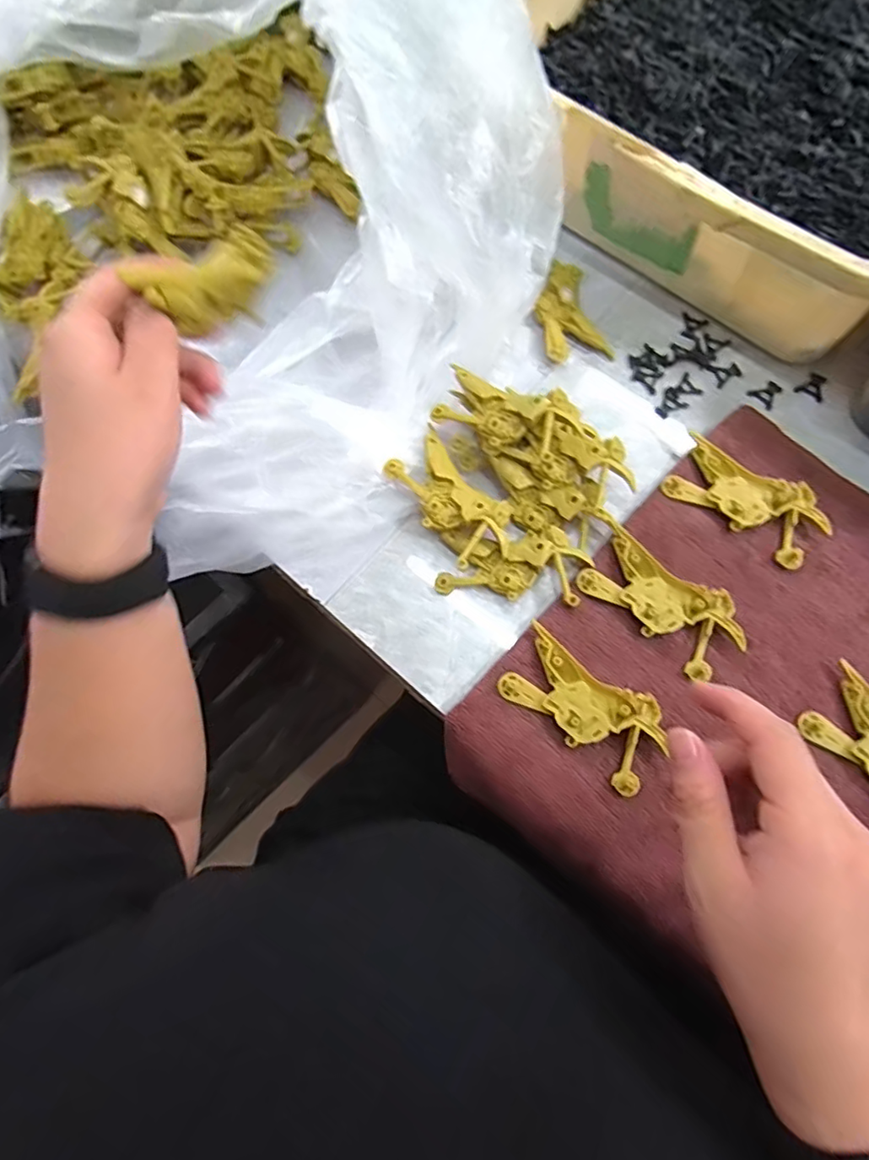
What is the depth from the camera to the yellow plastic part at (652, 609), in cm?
36.5
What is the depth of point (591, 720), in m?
0.342
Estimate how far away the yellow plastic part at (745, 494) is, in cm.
38.6
